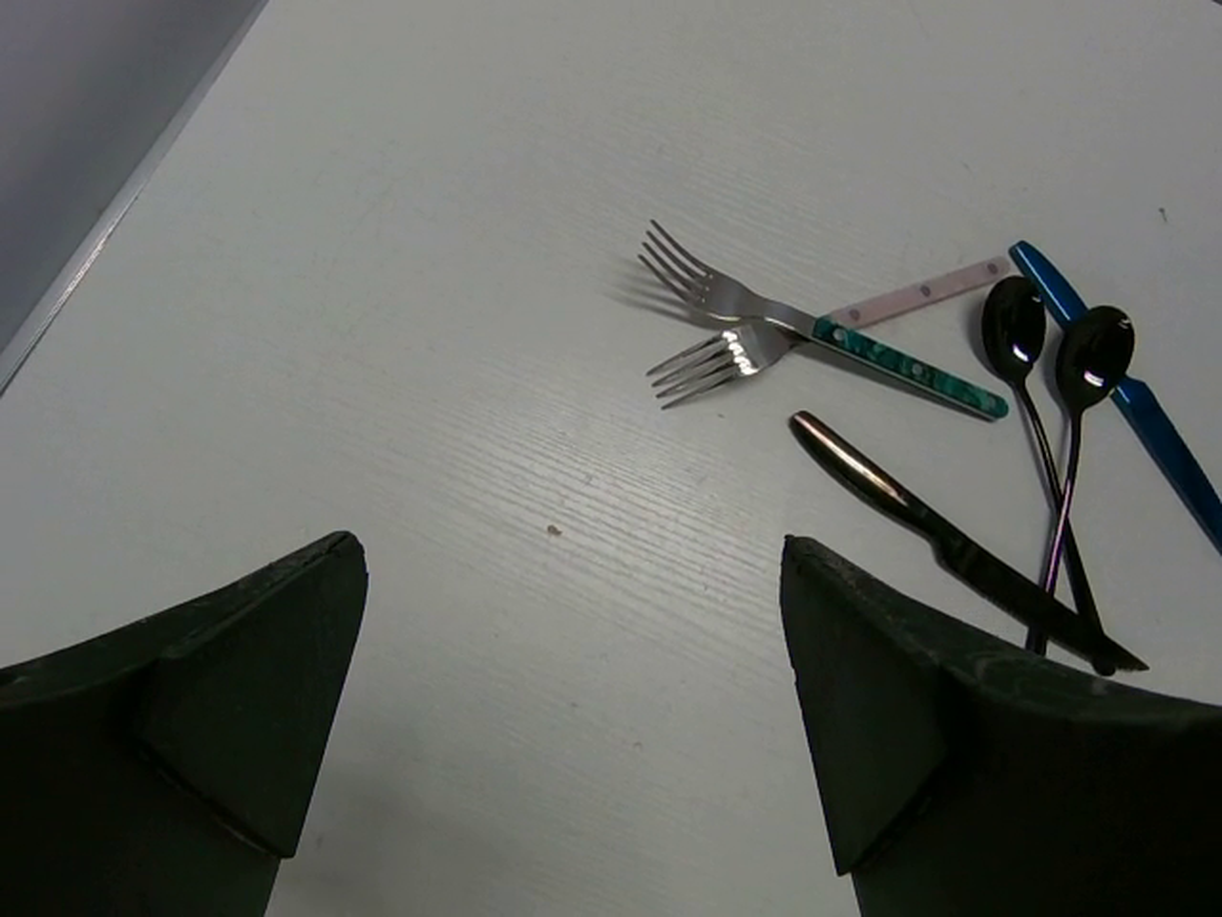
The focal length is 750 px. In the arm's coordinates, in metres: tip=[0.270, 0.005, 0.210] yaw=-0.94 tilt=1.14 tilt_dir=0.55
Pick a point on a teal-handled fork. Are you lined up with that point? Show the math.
Teal-handled fork: pixel (766, 329)
Going straight down, the gripper lands at: (512, 608)
Error right in the image ≈ 0.121 m
Error up in the image ≈ 0.139 m
Image right, in the arm's axes = (cos(yaw), sin(yaw)) = (cos(-0.94), sin(-0.94)) = (0.590, -0.808)
Image up, in the arm's axes = (-sin(yaw), cos(yaw)) = (0.808, 0.590)
Move = error right × image right + error up × image up = 0.121 × (0.590, -0.808) + 0.139 × (0.808, 0.590) = (0.184, -0.016) m
Target = tip + move = (0.270, 0.005) + (0.184, -0.016) = (0.454, -0.011) m
Length of the move = √(0.184² + (-0.016)²) = 0.185 m
Lined up (within 0.02 m)? 0.185 ≥ 0.02, so no
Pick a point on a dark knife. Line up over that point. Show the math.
Dark knife: pixel (965, 558)
Going straight down, the gripper lands at: (512, 608)
Error right in the image ≈ 0.222 m
Error up in the image ≈ 0.026 m
Image right, in the arm's axes = (cos(yaw), sin(yaw)) = (cos(-0.94), sin(-0.94)) = (0.590, -0.808)
Image up, in the arm's axes = (-sin(yaw), cos(yaw)) = (0.808, 0.590)
Move = error right × image right + error up × image up = 0.222 × (0.590, -0.808) + 0.026 × (0.808, 0.590) = (0.152, -0.164) m
Target = tip + move = (0.270, 0.005) + (0.152, -0.164) = (0.422, -0.159) m
Length of the move = √(0.152² + (-0.164)²) = 0.224 m
Lined up to begin with (within 0.02 m)? 0.224 ≥ 0.02, so no
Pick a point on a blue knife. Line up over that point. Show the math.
Blue knife: pixel (1135, 400)
Going straight down, the gripper lands at: (512, 608)
Error right in the image ≈ 0.332 m
Error up in the image ≈ 0.114 m
Image right, in the arm's axes = (cos(yaw), sin(yaw)) = (cos(-0.94), sin(-0.94)) = (0.590, -0.808)
Image up, in the arm's axes = (-sin(yaw), cos(yaw)) = (0.808, 0.590)
Move = error right × image right + error up × image up = 0.332 × (0.590, -0.808) + 0.114 × (0.808, 0.590) = (0.288, -0.201) m
Target = tip + move = (0.270, 0.005) + (0.288, -0.201) = (0.558, -0.196) m
Length of the move = √(0.288² + (-0.201)²) = 0.351 m
Lined up to begin with (within 0.02 m)? 0.351 ≥ 0.02, so no
